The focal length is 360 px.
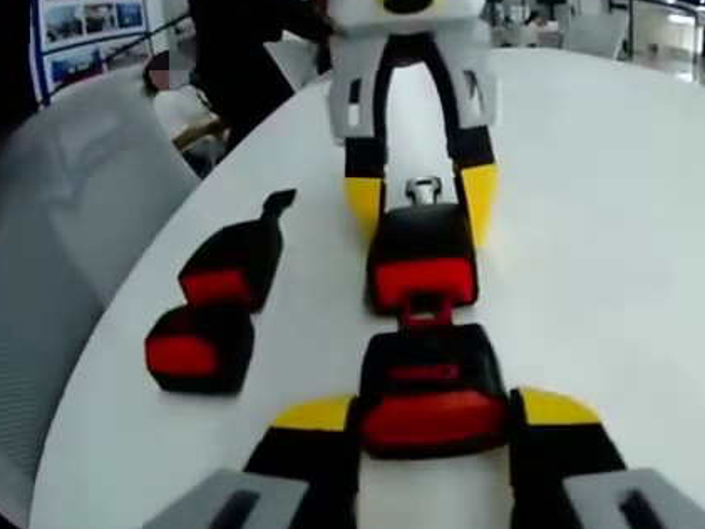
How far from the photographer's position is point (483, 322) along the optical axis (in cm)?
15.7

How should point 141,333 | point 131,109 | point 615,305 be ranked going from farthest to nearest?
1. point 131,109
2. point 141,333
3. point 615,305

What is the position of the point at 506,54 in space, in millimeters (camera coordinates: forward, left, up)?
(1047, -540, 781)

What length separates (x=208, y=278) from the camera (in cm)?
18.7

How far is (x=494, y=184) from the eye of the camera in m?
0.18

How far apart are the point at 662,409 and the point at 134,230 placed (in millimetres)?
440

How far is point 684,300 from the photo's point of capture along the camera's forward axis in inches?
4.89

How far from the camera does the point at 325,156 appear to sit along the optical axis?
39.4 cm

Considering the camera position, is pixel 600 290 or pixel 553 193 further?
pixel 553 193

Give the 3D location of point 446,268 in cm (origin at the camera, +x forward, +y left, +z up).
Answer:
(15.6, -4.2, -0.2)

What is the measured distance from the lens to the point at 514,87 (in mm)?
553

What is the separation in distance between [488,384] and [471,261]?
70 millimetres

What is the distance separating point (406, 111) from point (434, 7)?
40.2 cm

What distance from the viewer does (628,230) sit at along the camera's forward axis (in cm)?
17.9

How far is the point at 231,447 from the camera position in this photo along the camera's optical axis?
0.435 ft

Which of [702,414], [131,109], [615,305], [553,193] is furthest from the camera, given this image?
[131,109]

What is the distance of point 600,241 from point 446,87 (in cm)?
13.3

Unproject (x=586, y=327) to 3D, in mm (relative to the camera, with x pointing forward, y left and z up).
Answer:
(136, -107, -32)

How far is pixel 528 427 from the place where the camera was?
76 millimetres

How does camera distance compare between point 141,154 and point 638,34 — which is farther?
point 638,34

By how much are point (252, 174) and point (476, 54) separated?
0.30m

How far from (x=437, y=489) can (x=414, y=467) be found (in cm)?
1.2

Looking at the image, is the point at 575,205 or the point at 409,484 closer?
the point at 409,484
